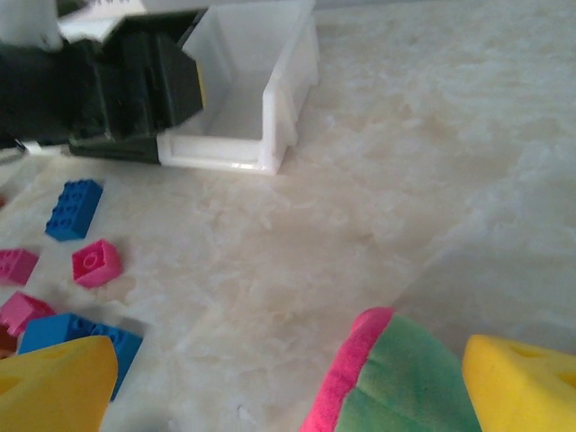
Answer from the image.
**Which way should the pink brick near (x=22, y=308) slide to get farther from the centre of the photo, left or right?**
left

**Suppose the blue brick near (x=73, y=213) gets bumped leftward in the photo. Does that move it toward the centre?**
no

